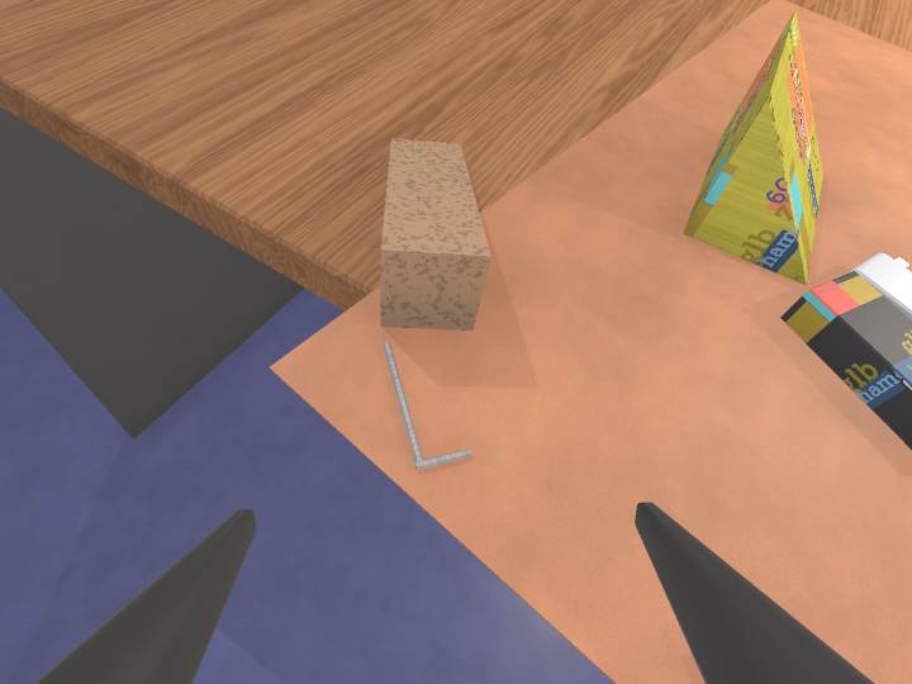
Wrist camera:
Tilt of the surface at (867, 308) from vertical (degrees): 90
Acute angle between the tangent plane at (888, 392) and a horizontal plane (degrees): 90
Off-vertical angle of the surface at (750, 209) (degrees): 0
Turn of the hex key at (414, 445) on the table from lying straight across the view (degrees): 73
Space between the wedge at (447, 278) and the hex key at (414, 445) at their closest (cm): 1.0
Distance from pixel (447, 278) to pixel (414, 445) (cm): 6.7
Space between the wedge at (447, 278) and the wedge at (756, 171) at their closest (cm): 12.4
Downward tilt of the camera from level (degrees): 54
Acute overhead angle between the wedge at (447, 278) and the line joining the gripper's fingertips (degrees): 89
